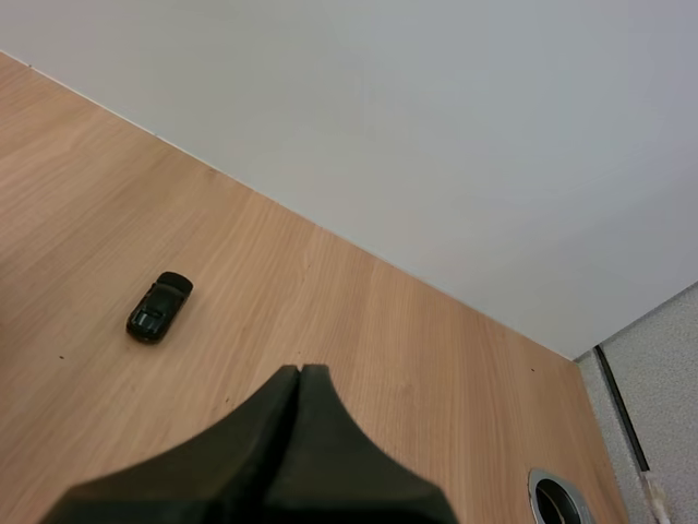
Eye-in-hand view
Question: How much distance separates the camera from the small black toy car?
a. 0.142 m
b. 0.304 m
c. 0.066 m
Answer: b. 0.304 m

Question: The small black toy car: how wide?
a. 0.026 m
b. 0.013 m
Answer: a. 0.026 m

